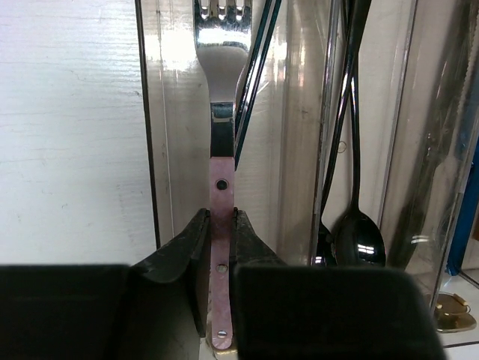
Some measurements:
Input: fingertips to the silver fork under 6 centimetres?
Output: Nope.
